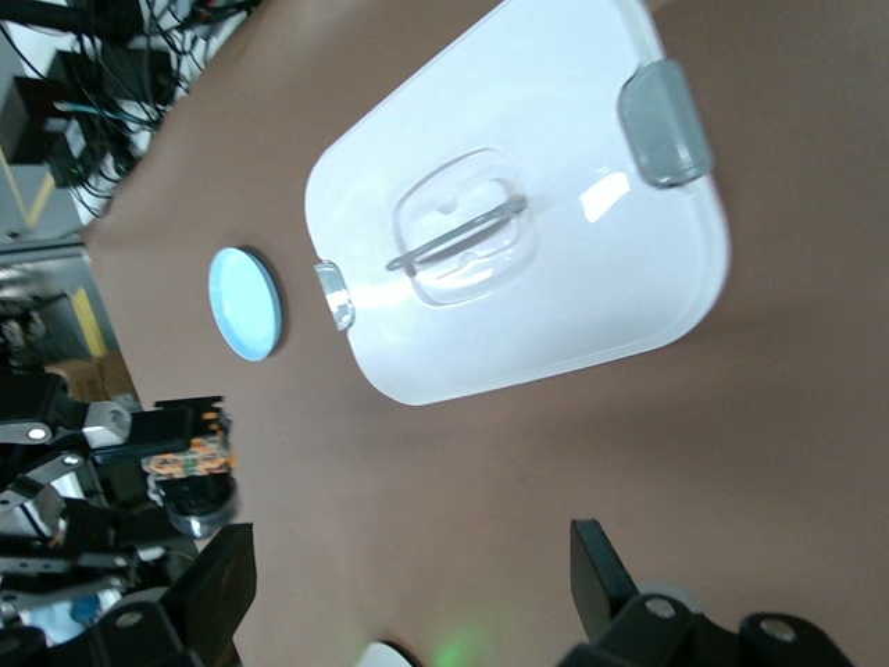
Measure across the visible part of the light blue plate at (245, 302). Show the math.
Real span ≈ 18.5 cm
Edges: (234, 247), (256, 360)
Span in pixels = √((256 - 234)² + (360 - 247)²) = 115 px
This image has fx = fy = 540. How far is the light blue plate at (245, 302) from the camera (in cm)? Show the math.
Distance = focal length · real span / span in pixels = 540 · 18.5 / 115 = 86.9 cm
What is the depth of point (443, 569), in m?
0.74
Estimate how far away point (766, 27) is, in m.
0.38
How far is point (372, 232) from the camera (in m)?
0.45
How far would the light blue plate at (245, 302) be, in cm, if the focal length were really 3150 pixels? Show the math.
Distance = focal length · real span / span in pixels = 3150 · 18.5 / 115 = 506.7 cm
